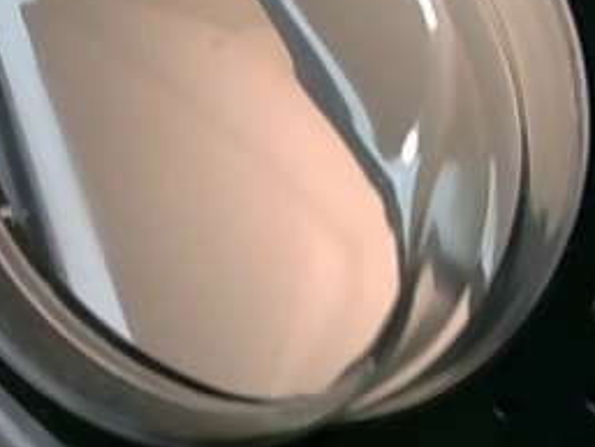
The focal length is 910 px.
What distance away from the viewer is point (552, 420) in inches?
15.14

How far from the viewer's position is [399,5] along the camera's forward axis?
0.309 metres

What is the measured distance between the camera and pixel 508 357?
38.0cm

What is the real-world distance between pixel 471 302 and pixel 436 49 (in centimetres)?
10.0

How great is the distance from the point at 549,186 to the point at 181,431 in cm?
18.7

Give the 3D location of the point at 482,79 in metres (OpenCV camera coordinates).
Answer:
(0.059, -0.047, 0.310)

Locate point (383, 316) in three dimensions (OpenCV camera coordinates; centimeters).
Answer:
(3.1, 3.5, 35.7)

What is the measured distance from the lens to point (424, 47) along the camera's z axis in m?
0.311

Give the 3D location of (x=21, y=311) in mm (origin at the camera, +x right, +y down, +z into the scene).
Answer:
(-128, 41, 408)

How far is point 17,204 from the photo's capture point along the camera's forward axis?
407 millimetres

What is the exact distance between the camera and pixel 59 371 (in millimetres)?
411

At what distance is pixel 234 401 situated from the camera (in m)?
0.398

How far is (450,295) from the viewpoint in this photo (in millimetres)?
350

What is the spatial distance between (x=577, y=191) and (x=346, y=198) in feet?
0.260

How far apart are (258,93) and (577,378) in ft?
0.541

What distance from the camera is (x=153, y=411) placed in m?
0.407
